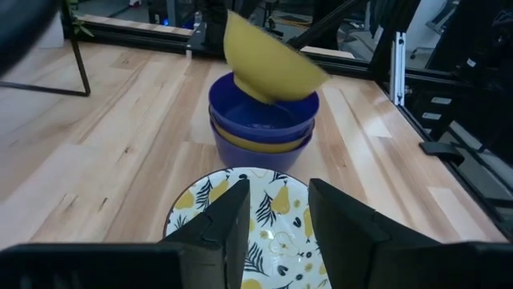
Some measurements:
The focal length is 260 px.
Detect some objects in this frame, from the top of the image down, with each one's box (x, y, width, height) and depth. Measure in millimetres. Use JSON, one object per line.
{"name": "purple bowl", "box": [209, 73, 110, 70], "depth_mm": 306}
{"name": "purple bowl", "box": [210, 121, 102, 51], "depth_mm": 274}
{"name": "white patterned plate", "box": [164, 168, 167, 121], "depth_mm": 208}

